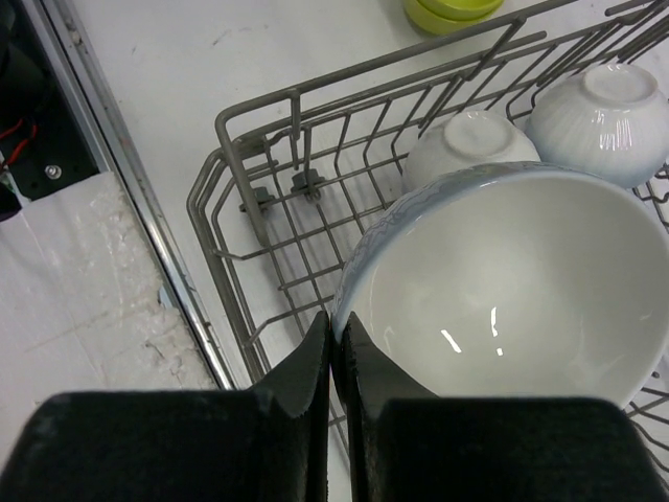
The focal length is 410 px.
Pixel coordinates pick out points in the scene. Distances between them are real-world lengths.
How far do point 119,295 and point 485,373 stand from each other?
0.343m

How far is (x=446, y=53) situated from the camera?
1.448 ft

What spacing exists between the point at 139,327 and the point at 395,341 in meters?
0.303

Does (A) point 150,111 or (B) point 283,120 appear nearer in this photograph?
(B) point 283,120

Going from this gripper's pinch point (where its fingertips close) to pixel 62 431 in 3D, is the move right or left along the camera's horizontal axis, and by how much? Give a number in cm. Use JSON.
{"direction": "left", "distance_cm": 2.1}

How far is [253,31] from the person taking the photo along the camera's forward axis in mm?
421

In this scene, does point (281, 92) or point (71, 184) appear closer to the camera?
point (281, 92)

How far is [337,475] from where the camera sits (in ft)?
0.300

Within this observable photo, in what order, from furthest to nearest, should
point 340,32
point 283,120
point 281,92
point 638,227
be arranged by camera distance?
point 340,32 → point 283,120 → point 281,92 → point 638,227

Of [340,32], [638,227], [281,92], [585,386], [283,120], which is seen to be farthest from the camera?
[340,32]

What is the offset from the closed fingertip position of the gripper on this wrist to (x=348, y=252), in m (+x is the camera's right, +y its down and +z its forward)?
(0.007, -0.023, 0.257)

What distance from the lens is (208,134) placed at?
410 millimetres

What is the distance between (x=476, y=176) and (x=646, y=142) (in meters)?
0.299

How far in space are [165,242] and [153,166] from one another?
0.249ft

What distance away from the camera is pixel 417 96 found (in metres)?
0.434

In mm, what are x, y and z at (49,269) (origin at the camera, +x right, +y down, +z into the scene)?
(-275, 11, 381)

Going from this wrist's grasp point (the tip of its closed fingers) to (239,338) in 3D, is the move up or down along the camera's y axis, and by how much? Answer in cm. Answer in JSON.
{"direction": "down", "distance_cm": 3.6}

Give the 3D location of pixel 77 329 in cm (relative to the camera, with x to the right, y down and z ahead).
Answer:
(-24.8, 6.8, 38.1)

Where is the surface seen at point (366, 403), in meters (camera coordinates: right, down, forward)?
(0.004, 0.024, 0.068)

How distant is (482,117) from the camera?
32.9 cm

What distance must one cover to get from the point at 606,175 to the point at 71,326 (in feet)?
1.623

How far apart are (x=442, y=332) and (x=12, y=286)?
40.2 centimetres

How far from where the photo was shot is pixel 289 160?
41.7 centimetres

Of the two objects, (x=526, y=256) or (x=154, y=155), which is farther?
(x=154, y=155)

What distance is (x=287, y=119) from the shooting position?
8.79 inches

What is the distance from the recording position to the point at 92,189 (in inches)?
15.33

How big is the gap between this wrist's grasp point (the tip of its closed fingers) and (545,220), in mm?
86
